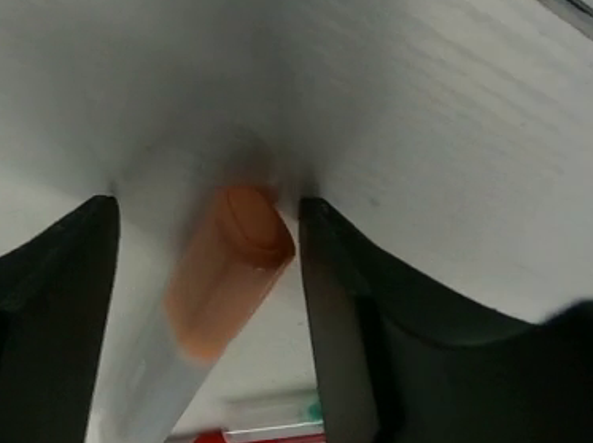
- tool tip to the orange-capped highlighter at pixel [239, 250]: 21 millimeters.
